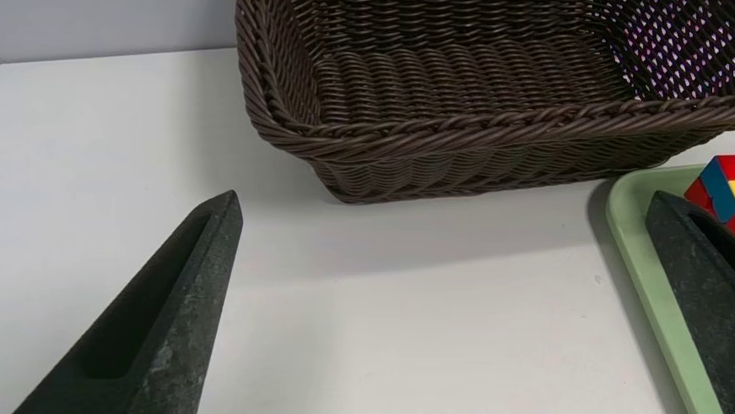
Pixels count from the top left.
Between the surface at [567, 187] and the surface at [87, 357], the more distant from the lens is the surface at [567, 187].
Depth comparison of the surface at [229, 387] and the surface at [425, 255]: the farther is the surface at [425, 255].
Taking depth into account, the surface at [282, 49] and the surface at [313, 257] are 12.5cm apart.
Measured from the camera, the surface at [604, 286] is 31.4cm away.
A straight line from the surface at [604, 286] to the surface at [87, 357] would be 30.0cm long.
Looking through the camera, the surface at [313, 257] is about 32.8cm away.
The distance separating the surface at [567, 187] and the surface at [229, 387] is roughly 24.1cm.
